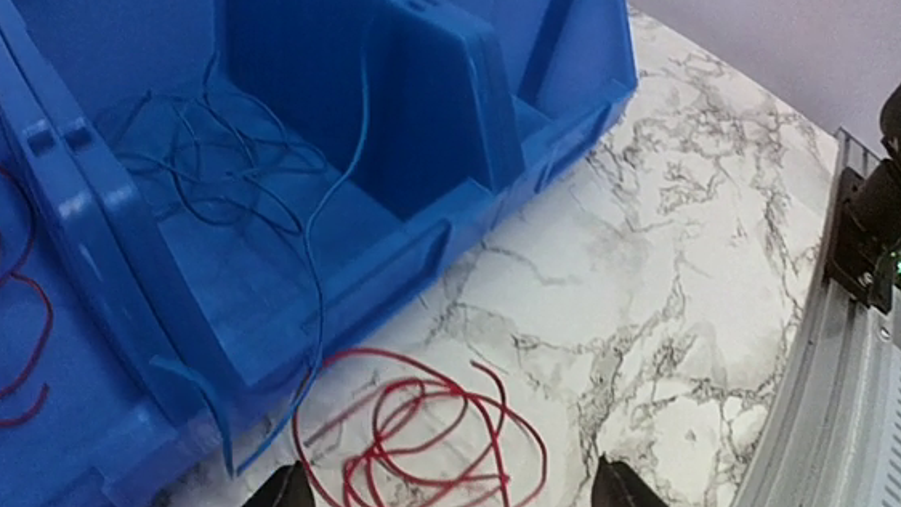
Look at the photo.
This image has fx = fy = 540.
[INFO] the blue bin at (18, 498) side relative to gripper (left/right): Left
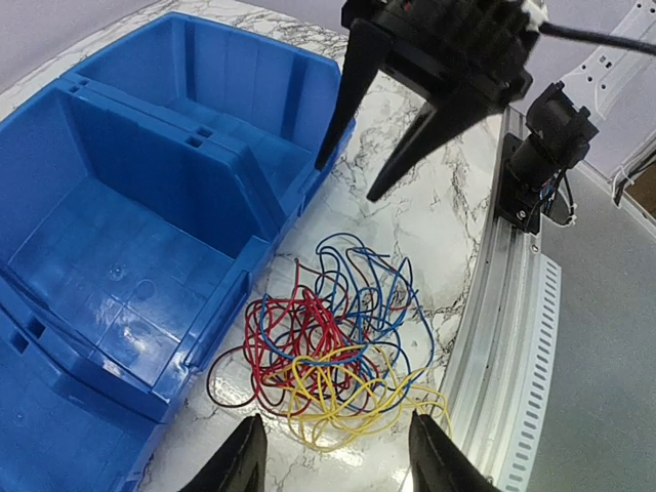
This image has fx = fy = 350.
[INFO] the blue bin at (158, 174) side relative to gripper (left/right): Left
